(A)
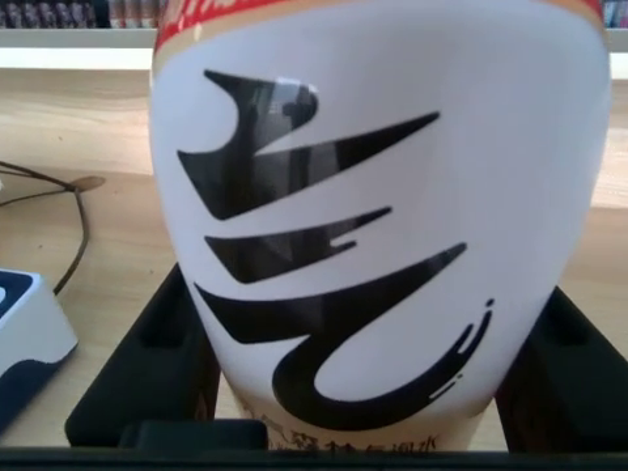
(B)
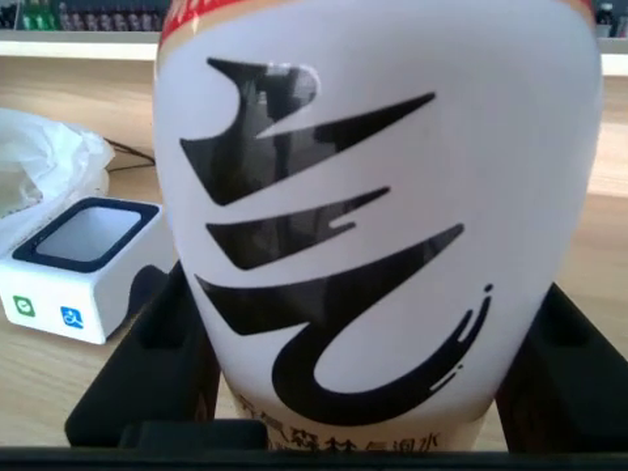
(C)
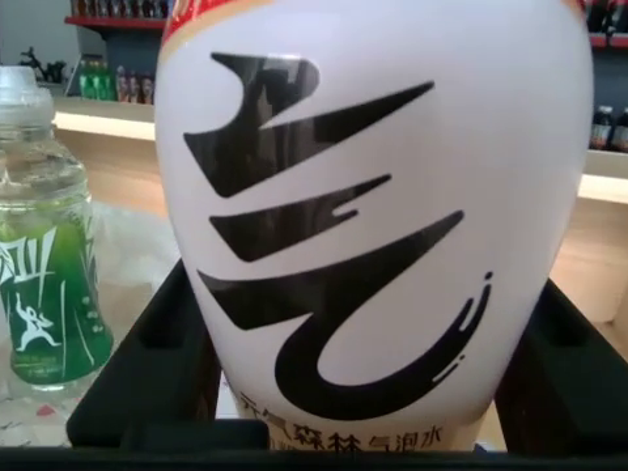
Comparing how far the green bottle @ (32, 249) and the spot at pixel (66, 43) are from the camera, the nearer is the green bottle @ (32, 249).
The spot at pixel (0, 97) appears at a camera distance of 9.9 inches.
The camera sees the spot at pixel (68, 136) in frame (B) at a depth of 21.6 inches.
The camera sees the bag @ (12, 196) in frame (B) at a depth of 21.0 inches.
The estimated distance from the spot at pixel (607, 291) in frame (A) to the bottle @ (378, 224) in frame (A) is 14.4 inches.
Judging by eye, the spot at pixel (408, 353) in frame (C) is 2.7 inches from the camera.
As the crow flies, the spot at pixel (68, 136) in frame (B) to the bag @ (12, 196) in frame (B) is 4.0 inches.
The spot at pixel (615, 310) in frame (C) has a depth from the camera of 17.4 inches.
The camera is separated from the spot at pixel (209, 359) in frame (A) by 3.4 inches.
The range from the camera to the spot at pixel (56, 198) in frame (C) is 10.7 inches.
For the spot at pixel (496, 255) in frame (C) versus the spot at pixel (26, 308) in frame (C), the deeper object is the spot at pixel (26, 308) in frame (C).
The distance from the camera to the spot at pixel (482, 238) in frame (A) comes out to 2.4 inches.
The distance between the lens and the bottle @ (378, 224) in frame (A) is 2.3 inches.
